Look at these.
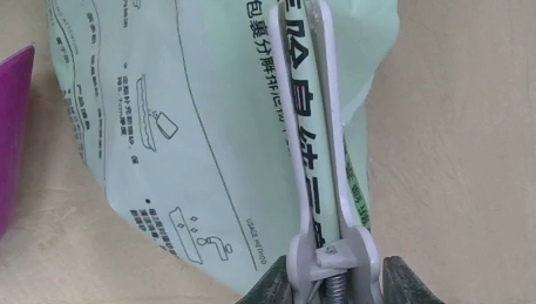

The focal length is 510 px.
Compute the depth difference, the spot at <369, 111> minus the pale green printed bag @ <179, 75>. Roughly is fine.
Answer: 17 centimetres.
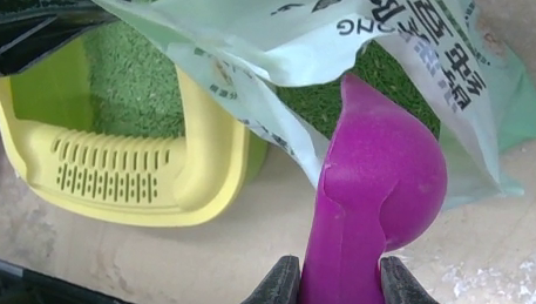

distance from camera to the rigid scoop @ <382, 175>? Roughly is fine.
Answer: 17 centimetres.
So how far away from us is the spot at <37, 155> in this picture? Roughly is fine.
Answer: 52 centimetres.
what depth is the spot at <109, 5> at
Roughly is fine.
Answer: 27 centimetres.
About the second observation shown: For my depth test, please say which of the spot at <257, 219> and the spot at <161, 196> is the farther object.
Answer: The spot at <257, 219>.
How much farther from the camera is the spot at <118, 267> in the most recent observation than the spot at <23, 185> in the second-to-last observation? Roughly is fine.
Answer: 31 centimetres.
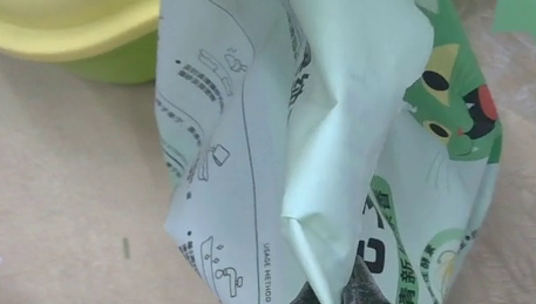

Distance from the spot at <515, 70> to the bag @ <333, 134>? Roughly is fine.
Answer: 25 centimetres.
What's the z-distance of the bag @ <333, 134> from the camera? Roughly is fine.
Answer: 11 centimetres.
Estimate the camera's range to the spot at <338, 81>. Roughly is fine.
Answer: 12 centimetres.
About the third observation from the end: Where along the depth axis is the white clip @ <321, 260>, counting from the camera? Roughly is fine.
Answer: 13 centimetres.
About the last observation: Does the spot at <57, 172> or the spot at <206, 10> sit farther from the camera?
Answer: The spot at <57, 172>.
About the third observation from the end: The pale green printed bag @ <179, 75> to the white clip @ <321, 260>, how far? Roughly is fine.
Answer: 7 centimetres.
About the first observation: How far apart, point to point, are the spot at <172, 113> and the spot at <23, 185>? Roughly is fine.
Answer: 17 centimetres.
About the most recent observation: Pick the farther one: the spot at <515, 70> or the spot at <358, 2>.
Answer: The spot at <515, 70>.
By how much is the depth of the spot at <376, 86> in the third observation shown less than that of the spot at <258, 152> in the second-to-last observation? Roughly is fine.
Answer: 33 centimetres.
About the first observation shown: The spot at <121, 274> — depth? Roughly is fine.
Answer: 32 centimetres.
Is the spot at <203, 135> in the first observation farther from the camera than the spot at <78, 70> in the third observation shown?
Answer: No.
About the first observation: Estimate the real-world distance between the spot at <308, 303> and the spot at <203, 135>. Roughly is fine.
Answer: 7 centimetres.
